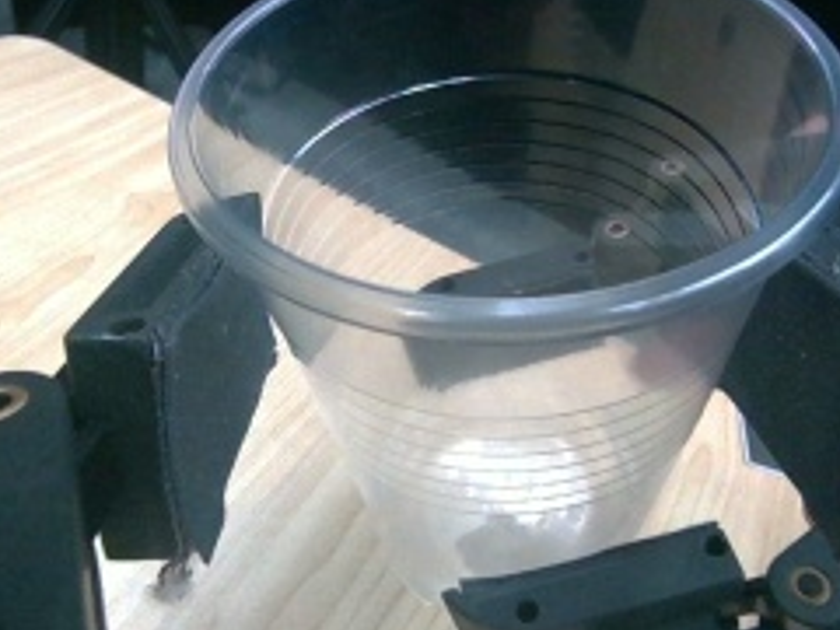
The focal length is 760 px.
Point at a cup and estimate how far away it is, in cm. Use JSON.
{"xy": [530, 120], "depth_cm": 13.8}
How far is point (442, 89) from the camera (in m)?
0.135
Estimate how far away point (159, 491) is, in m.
0.078
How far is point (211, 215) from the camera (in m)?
0.075
